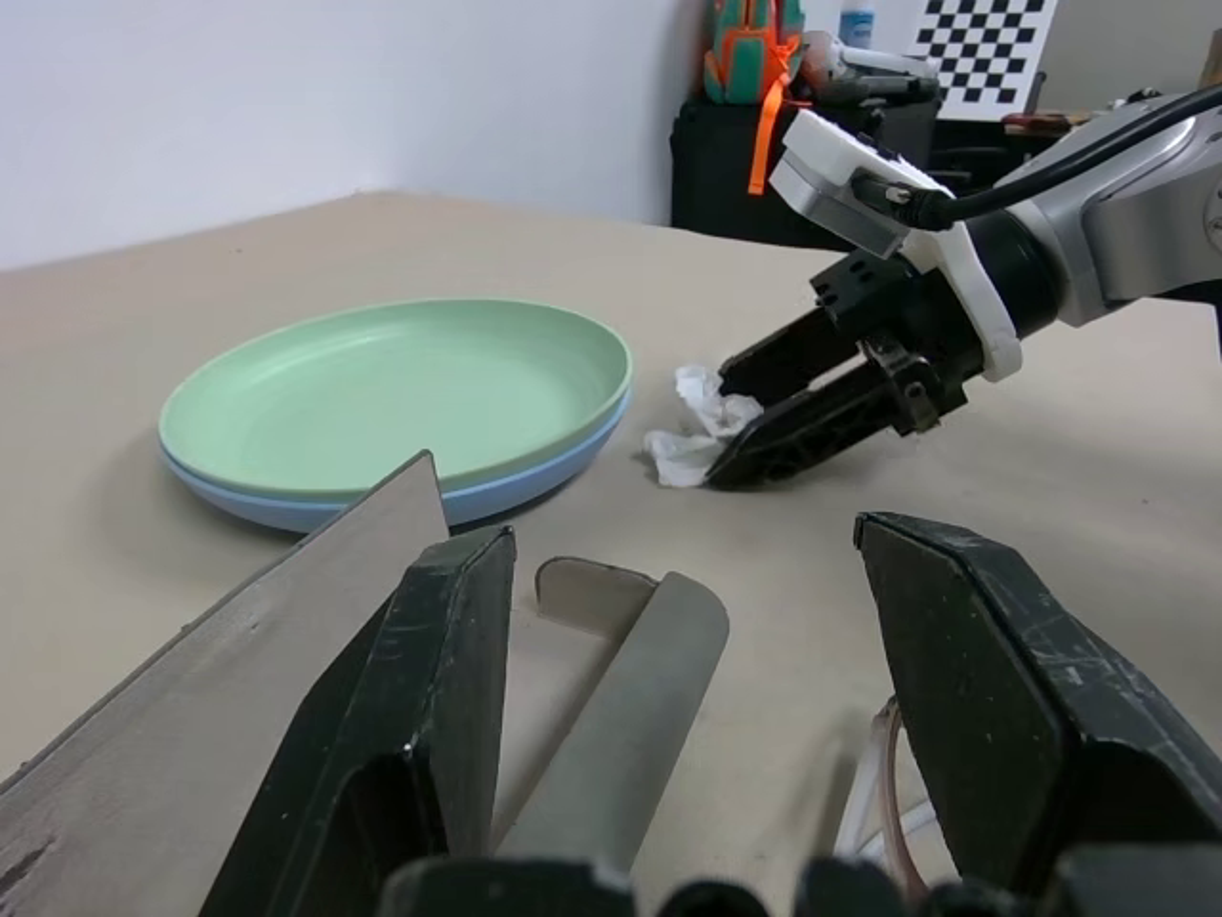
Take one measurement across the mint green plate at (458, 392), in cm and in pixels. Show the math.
Physical size ≈ 19.1 cm
Edges: (161, 423), (628, 375)
Size in pixels = √((628 − 161)² + (423 − 375)²) = 469 px
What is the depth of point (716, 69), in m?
1.128
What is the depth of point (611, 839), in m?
0.148
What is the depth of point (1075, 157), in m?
0.218
